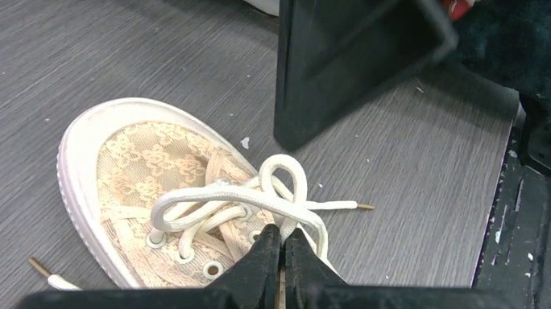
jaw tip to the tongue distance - 5.9 cm
